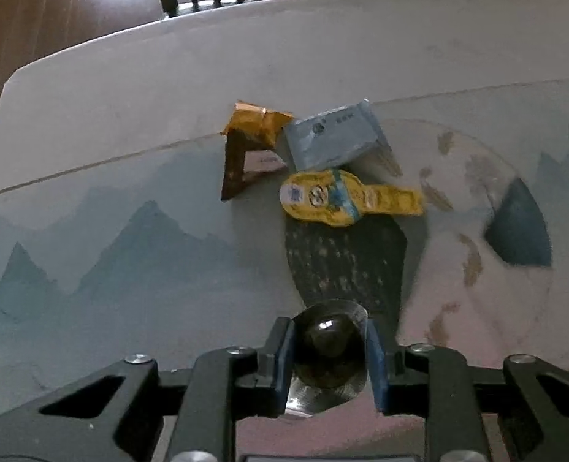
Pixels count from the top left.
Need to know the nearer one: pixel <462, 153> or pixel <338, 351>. pixel <338, 351>
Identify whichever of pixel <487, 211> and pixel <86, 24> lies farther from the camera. pixel <86, 24>
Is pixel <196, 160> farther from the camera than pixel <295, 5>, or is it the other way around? pixel <295, 5>
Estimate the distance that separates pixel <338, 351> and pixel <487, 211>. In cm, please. approx. 31 cm
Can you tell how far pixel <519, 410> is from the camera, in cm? approx. 7 cm
